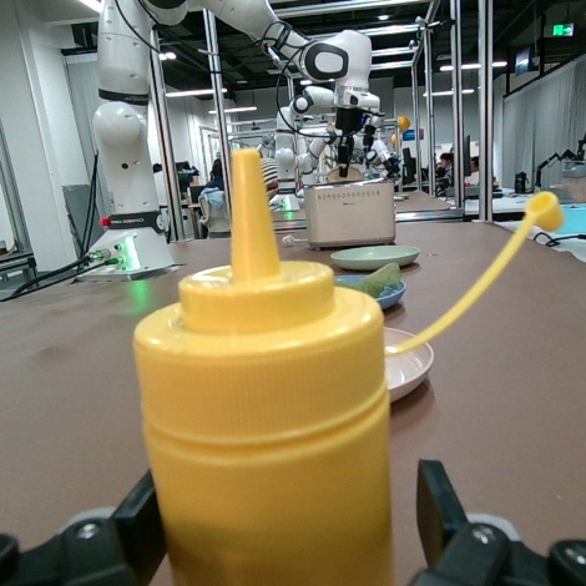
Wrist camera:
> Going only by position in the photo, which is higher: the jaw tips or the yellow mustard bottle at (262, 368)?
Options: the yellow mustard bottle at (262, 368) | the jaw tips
the yellow mustard bottle at (262, 368)
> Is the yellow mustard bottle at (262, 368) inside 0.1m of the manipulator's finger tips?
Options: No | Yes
Yes
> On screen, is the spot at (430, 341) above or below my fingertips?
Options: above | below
above
